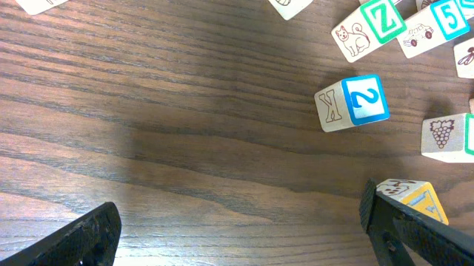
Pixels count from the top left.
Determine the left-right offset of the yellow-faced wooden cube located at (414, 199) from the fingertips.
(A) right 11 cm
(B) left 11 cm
A
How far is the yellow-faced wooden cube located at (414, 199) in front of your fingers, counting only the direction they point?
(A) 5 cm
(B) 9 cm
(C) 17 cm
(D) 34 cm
A
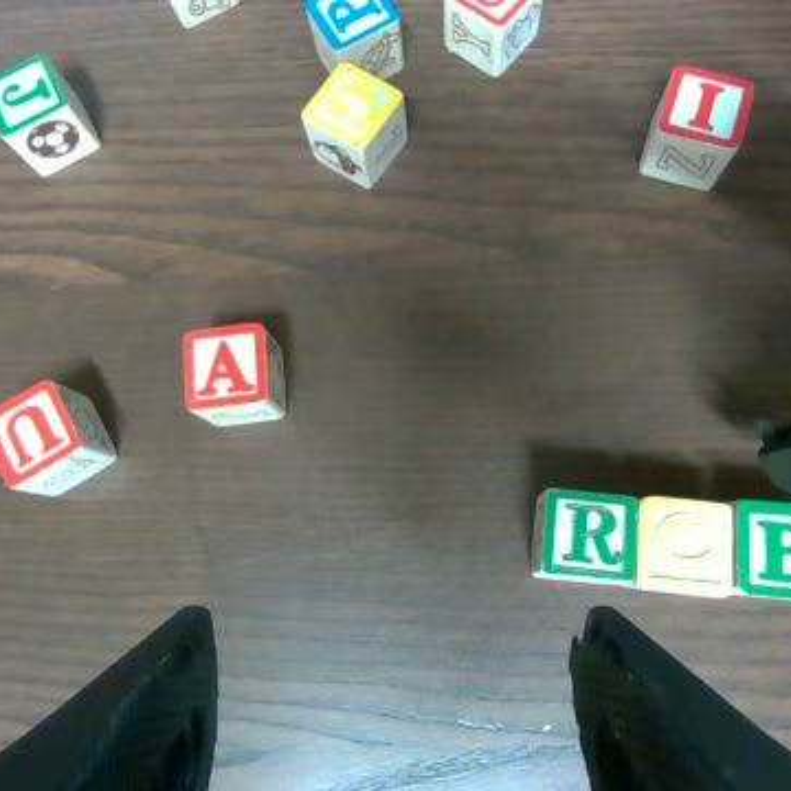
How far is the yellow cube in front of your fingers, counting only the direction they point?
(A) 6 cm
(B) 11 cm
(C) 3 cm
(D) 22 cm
D
